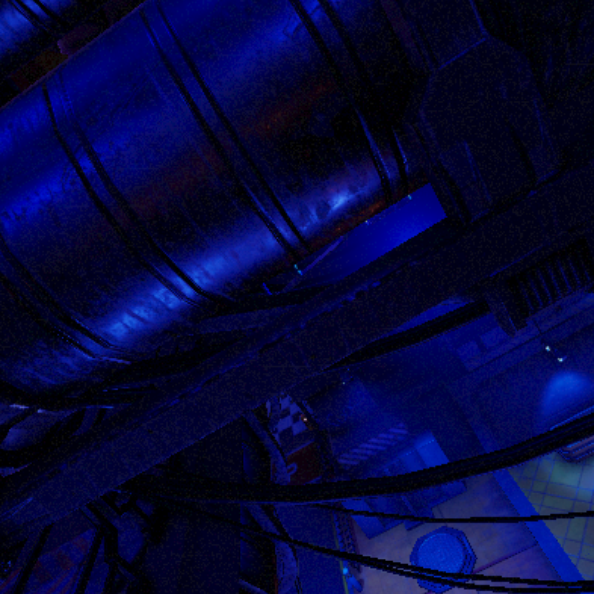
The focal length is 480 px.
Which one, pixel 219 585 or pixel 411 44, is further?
pixel 219 585

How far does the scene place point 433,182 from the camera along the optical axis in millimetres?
1702

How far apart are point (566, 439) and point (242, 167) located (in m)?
2.88

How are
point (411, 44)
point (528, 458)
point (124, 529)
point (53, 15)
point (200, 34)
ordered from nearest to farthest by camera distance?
point (411, 44) < point (200, 34) < point (53, 15) < point (528, 458) < point (124, 529)

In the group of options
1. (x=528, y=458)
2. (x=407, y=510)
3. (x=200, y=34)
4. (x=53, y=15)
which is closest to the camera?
(x=200, y=34)

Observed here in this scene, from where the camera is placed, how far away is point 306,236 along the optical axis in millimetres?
2085

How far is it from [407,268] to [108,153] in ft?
3.79

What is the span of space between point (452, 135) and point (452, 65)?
0.21 metres

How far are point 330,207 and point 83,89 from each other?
1.05 meters

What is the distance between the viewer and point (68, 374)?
85.0 inches

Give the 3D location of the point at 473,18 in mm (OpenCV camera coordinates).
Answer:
(503, -796, 1388)

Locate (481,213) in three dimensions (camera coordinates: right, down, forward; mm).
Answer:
(623, -285, 1661)

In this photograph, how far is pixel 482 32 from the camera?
4.60 ft

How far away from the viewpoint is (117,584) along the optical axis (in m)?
3.59

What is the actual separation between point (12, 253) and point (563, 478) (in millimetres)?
18251

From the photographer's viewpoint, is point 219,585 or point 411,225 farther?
point 411,225

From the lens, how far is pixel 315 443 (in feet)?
80.3

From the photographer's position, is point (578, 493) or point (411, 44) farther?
point (578, 493)

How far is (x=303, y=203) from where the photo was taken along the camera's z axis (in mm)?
1916

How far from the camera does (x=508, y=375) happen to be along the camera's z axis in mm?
16161

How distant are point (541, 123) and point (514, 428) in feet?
57.6

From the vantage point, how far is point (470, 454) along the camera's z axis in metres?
18.8

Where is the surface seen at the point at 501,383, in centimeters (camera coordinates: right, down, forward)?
(669, 281, 1625)
